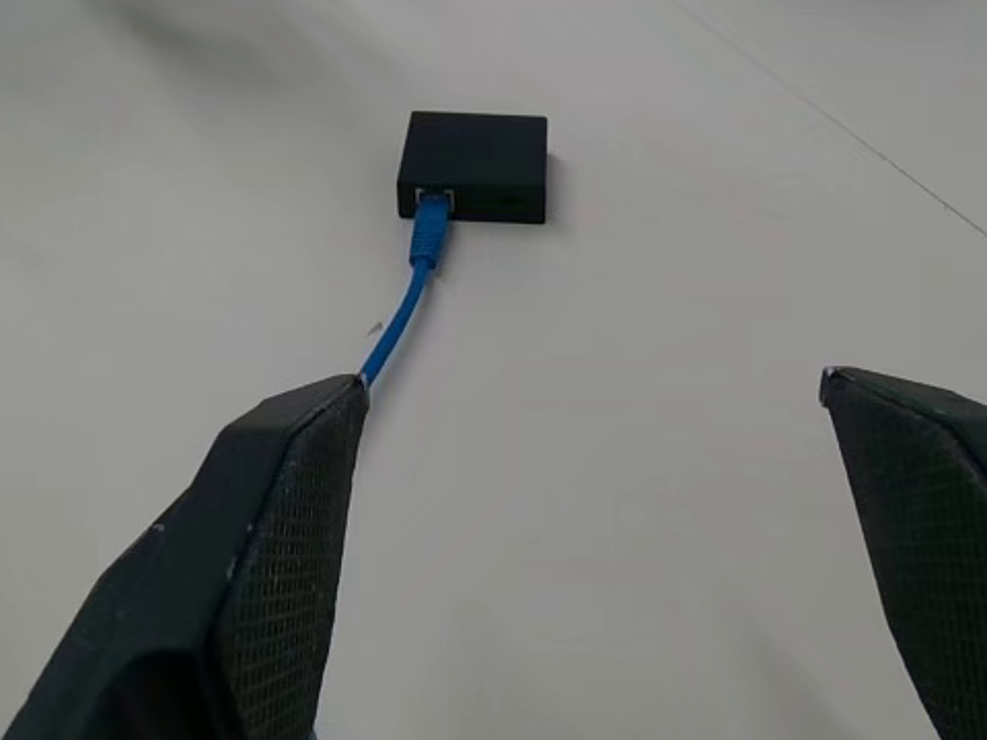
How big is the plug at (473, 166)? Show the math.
Actual size ≈ 5.1 cm
Edges: (402, 164), (546, 170)
Size in the image = √((546 − 402)² + (170 − 164)²) = 144 px
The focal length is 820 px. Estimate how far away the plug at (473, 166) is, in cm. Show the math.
Distance = focal length × actual size / size in the image = 820 × 5.1 / 144 = 29.0 cm
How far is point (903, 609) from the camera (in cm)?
8.2
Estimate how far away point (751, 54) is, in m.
0.380
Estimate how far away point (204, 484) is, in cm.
7.0
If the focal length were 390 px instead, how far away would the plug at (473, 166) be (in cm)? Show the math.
Distance = focal length × actual size / size in the image = 390 × 5.1 / 144 = 13.8 cm
